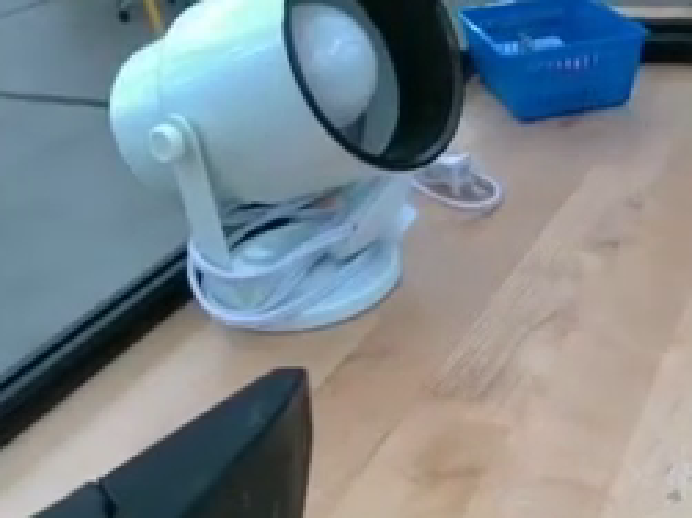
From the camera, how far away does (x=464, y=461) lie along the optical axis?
0.354m

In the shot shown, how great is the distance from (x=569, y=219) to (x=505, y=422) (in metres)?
0.184

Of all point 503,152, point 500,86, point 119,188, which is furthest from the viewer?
point 119,188

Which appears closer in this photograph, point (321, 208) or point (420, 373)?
point (420, 373)

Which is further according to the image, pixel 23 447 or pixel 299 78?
pixel 23 447

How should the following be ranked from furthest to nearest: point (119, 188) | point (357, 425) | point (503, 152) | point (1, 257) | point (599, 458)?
point (119, 188), point (1, 257), point (503, 152), point (357, 425), point (599, 458)

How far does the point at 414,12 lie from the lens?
16.75 inches

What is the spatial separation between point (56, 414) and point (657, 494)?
0.272 m

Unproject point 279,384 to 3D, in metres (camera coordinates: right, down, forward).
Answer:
(-0.007, 0.014, 0.102)

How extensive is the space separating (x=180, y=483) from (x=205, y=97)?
0.326m

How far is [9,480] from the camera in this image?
0.396 metres

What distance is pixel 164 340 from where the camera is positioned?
471 mm

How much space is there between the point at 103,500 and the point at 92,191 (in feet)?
9.418

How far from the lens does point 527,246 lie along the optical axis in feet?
1.626

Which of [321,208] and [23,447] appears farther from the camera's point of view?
[321,208]

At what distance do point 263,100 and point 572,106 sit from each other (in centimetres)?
34.8

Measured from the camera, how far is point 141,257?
238.7cm

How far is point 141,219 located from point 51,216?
299 millimetres

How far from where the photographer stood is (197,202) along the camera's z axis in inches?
16.65

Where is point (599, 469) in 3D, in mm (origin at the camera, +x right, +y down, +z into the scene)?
(97, 81, 335)

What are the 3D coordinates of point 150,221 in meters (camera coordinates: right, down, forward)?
(-0.537, -0.106, 2.583)

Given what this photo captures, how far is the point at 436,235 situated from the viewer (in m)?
0.524

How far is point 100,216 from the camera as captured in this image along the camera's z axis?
2.663m
